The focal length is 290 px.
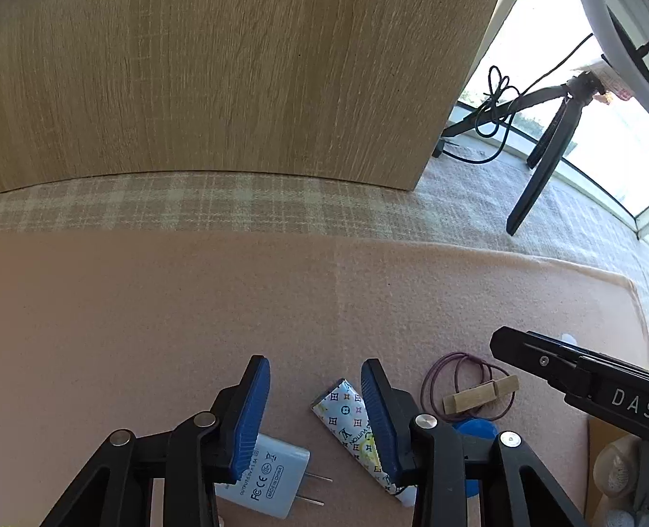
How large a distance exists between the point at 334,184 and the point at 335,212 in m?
0.026

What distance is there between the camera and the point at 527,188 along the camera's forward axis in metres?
0.217

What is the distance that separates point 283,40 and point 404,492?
9.74 inches

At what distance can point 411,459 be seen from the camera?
0.061 meters

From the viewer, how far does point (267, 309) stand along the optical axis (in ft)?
0.487

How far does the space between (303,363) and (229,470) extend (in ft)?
0.271

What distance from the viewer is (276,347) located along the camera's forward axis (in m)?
0.140

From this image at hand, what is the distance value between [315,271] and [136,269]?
10.4 centimetres

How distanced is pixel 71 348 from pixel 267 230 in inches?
5.42

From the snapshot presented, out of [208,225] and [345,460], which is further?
[208,225]

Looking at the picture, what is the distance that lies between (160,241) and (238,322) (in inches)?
2.74

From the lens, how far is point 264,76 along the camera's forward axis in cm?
14.0

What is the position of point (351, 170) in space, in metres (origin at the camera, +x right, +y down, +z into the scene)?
(0.019, -0.067, 0.201)

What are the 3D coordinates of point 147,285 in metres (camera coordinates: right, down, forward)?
(-0.097, 0.010, 0.138)

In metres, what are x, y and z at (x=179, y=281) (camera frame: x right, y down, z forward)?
(-0.078, 0.009, 0.144)

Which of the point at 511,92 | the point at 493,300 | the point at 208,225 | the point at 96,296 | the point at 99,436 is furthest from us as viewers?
the point at 511,92

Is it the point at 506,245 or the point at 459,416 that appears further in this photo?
the point at 506,245

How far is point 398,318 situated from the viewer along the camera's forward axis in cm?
16.3

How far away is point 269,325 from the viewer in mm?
145

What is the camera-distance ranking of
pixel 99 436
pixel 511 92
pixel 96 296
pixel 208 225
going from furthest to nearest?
pixel 511 92 > pixel 208 225 > pixel 96 296 > pixel 99 436

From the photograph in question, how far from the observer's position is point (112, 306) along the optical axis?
0.127m

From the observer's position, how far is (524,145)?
32.9 centimetres

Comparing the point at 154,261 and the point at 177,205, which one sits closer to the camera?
the point at 154,261
